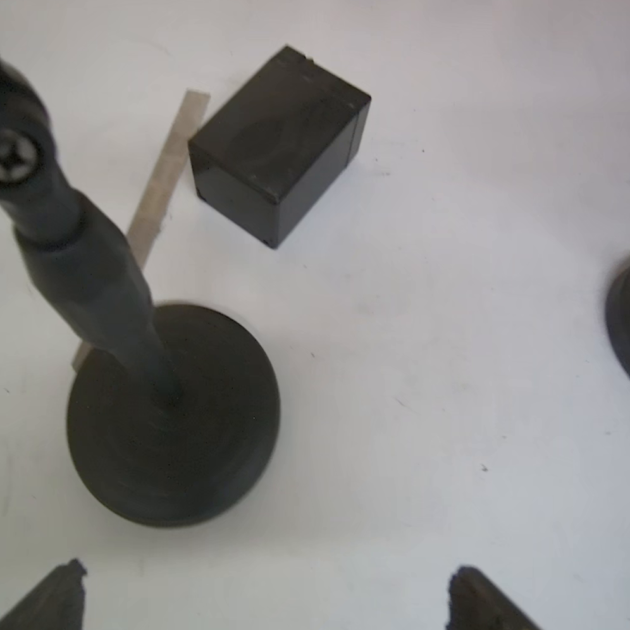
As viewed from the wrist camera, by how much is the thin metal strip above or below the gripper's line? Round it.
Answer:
Up by 6 centimetres.
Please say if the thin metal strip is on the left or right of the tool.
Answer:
Left.
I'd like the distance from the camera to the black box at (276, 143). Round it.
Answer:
25 centimetres.
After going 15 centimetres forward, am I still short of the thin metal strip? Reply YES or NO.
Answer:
YES.
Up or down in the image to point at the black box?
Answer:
Up.
